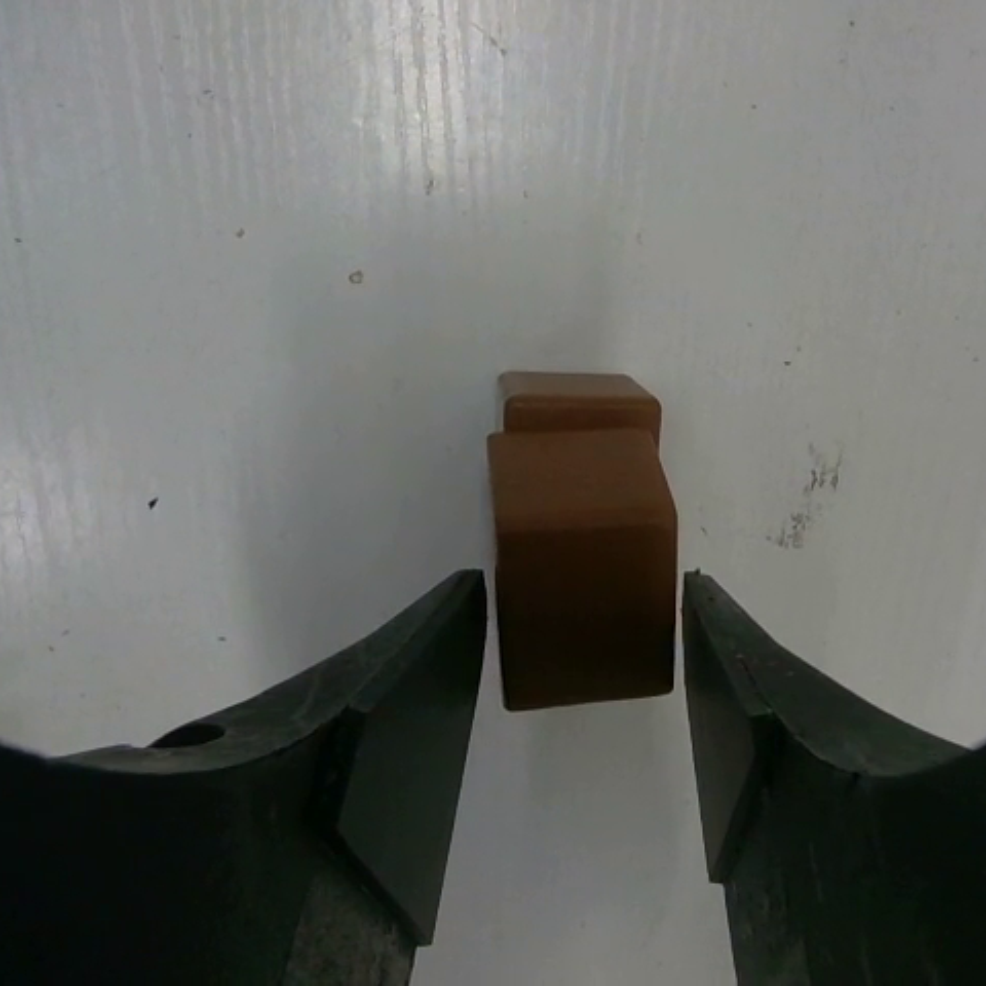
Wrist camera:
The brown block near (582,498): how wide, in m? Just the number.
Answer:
0.029
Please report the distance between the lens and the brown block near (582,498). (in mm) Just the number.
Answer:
130
